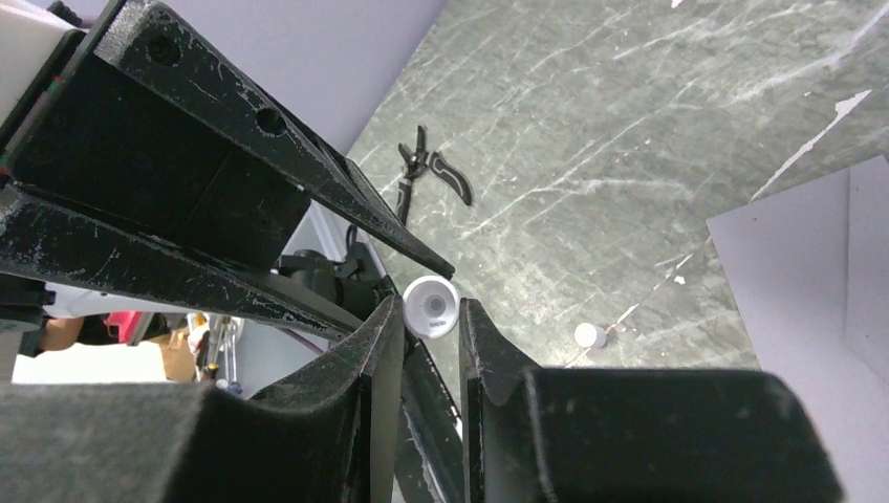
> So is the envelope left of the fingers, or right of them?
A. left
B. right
B. right
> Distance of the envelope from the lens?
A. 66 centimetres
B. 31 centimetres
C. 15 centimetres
B. 31 centimetres
